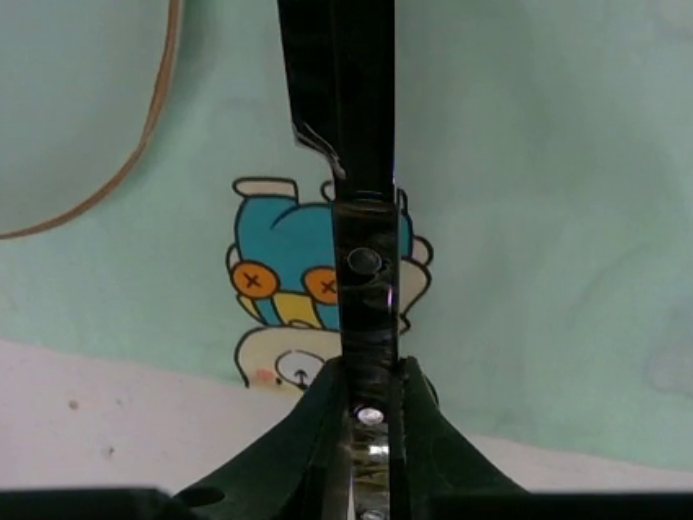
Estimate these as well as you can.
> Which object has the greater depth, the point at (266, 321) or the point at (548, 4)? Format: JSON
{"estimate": "point at (266, 321)"}
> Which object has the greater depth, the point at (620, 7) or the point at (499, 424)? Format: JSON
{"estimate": "point at (499, 424)"}
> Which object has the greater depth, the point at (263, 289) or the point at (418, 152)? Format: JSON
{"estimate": "point at (263, 289)"}
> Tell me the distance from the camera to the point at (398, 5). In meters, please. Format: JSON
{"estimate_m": 0.150}
